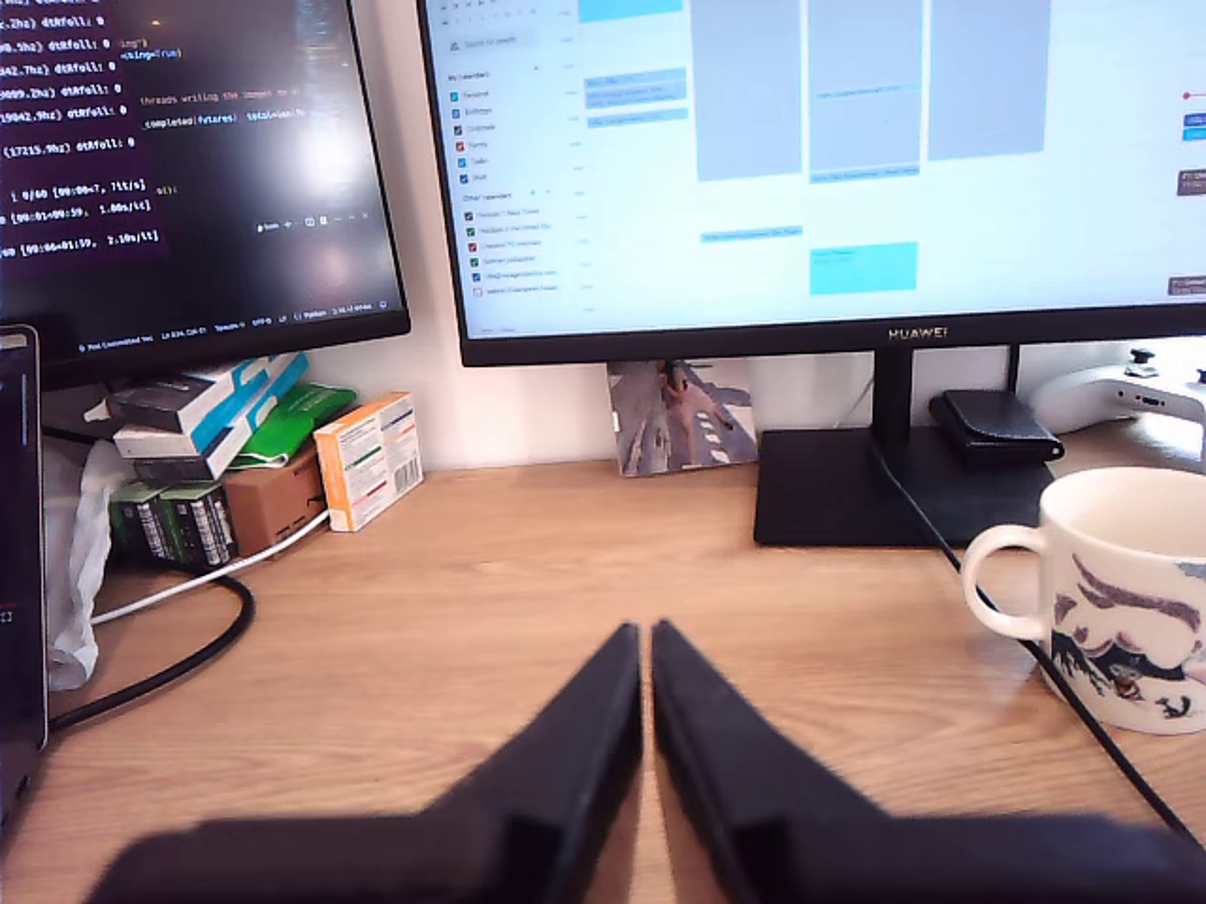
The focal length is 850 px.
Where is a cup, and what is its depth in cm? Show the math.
Position in the image: (1114, 594)
Endpoints: (1082, 471), (1082, 703)
Apparent size = 703 − 471 = 232 px
Real size ≈ 9.6 cm
Distance = focal length × real size / apparent size = 850 × 9.6 / 232 = 35.2 cm
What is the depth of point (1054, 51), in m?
0.433
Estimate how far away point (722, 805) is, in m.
0.080
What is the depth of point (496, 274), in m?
0.537
